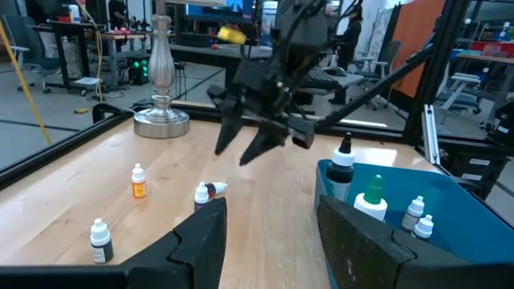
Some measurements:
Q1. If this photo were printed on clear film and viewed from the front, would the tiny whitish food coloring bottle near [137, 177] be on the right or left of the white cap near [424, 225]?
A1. Left.

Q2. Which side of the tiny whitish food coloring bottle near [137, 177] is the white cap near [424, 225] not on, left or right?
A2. Left.

